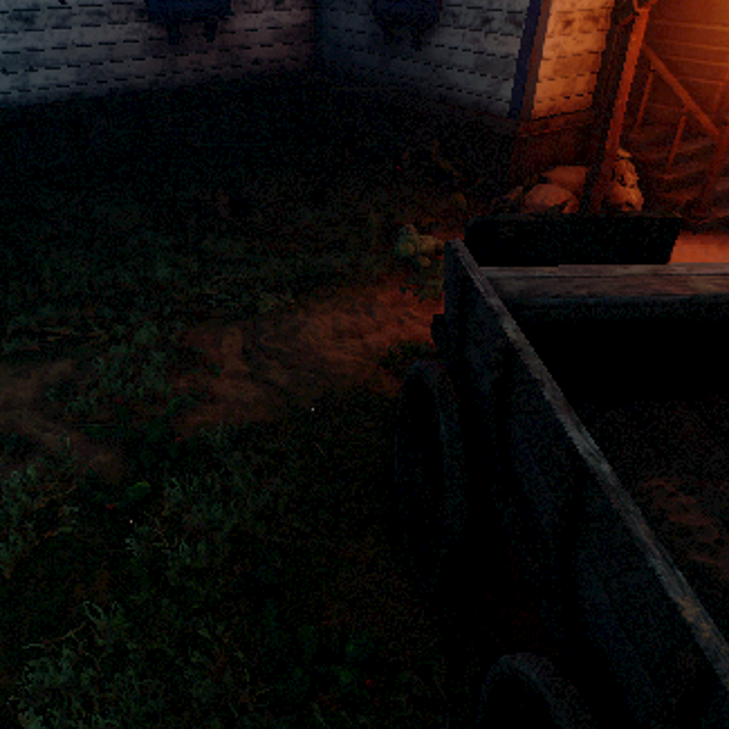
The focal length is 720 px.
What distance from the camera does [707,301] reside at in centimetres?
335

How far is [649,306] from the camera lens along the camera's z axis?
10.9 ft

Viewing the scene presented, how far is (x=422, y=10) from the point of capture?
9.04 metres

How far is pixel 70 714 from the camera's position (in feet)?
9.46

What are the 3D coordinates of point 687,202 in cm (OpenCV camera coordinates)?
(337, -169, 850)

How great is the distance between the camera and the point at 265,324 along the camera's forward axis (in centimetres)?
611

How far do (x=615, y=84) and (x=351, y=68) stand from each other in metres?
4.19

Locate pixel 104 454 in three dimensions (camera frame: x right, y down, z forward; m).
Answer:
(-1.70, 0.59, 4.42)

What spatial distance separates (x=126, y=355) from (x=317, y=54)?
7.07 metres

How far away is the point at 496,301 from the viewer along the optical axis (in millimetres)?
2902

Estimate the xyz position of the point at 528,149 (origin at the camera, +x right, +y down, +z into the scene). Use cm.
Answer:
(179, -245, 889)

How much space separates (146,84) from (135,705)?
8.69 m

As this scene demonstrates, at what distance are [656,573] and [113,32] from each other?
945cm

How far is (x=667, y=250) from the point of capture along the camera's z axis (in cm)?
426

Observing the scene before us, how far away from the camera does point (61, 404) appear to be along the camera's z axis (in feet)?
16.0

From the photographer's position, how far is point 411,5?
918 cm
